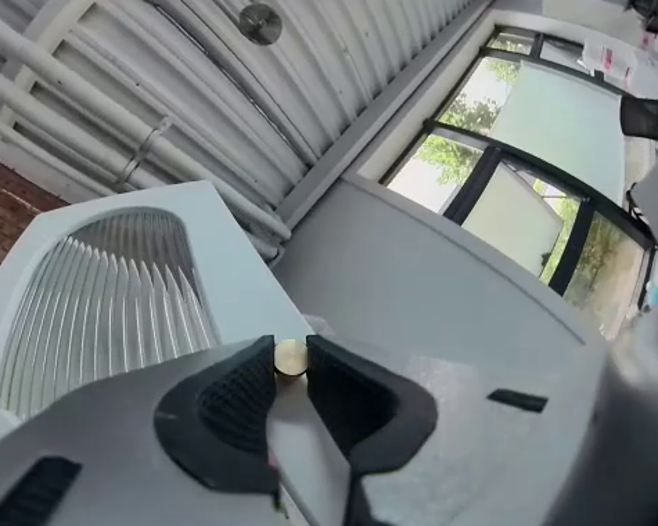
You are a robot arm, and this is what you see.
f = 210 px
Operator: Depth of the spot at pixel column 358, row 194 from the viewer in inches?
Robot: ~59.5 inches
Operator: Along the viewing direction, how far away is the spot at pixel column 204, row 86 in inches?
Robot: ~30.4 inches
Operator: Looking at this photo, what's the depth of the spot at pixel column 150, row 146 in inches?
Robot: ~21.5 inches
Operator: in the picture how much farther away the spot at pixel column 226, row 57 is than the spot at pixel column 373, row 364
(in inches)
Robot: ~25.7 inches
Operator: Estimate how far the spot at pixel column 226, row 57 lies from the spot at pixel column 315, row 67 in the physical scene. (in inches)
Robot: ~25.5 inches
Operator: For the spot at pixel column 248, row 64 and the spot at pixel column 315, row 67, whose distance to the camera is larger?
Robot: the spot at pixel column 315, row 67
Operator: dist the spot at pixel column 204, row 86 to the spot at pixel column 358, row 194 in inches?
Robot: ~48.8 inches
